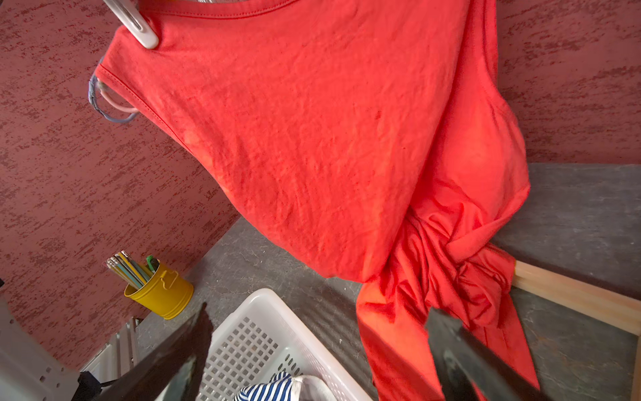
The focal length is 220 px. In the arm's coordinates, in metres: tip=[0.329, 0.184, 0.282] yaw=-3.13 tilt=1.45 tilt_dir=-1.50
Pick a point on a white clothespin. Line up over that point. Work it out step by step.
White clothespin: at (139, 27)
Going straight down, the gripper lands: below the image
Error right in the image ≈ -0.078 m
Error up in the image ≈ 0.159 m
Image right, in the arm's axes = (cos(yaw), sin(yaw)) = (cos(-3.13), sin(-3.13)) = (-1.000, -0.012)
Image up, in the arm's axes = (-sin(yaw), cos(yaw)) = (0.012, -1.000)
Move = error right × image right + error up × image up = -0.078 × (-1.000, -0.012) + 0.159 × (0.012, -1.000) = (0.080, -0.158) m
Target = tip + move = (0.329, 0.184) + (0.080, -0.158) = (0.409, 0.026) m
Length of the move = √(0.080² + (-0.158)²) = 0.177 m
Lined up to begin with (within 0.02 m)? 0.177 ≥ 0.02, so no
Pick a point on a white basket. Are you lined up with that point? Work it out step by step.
White basket: at (263, 341)
Going straight down, the gripper lands: below the image
Error right in the image ≈ -0.206 m
Error up in the image ≈ 0.125 m
Image right, in the arm's axes = (cos(yaw), sin(yaw)) = (cos(-3.13), sin(-3.13)) = (-1.000, -0.012)
Image up, in the arm's axes = (-sin(yaw), cos(yaw)) = (0.012, -1.000)
Move = error right × image right + error up × image up = -0.206 × (-1.000, -0.012) + 0.125 × (0.012, -1.000) = (0.207, -0.123) m
Target = tip + move = (0.329, 0.184) + (0.207, -0.123) = (0.536, 0.061) m
Length of the move = √(0.207² + (-0.123)²) = 0.241 m
Lined up (within 0.02 m)? 0.241 ≥ 0.02, so no
